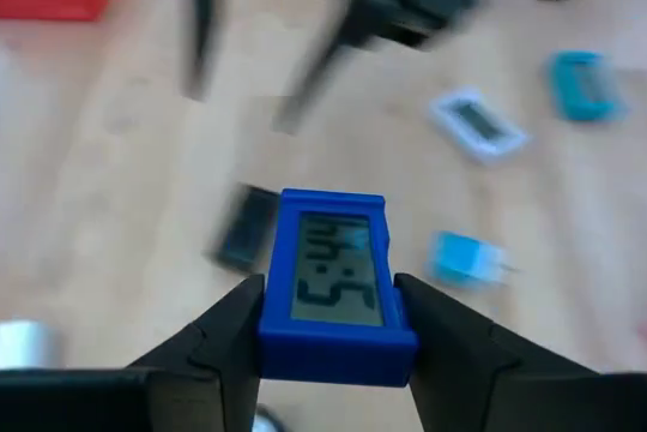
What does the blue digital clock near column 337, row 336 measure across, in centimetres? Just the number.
3.1
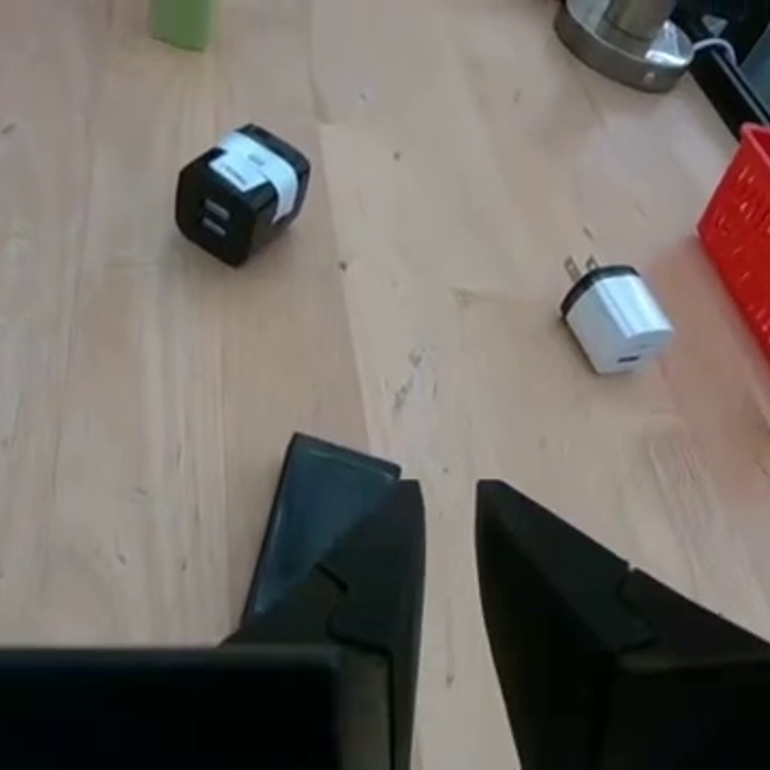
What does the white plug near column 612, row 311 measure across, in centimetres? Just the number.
3.3
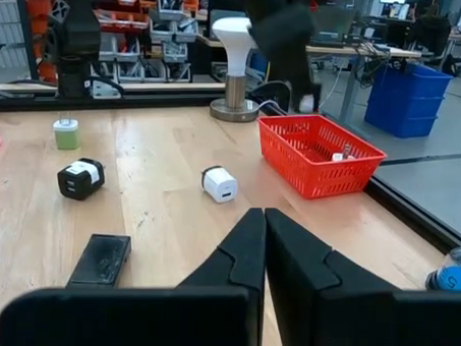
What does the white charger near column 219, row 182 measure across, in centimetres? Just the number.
3.2
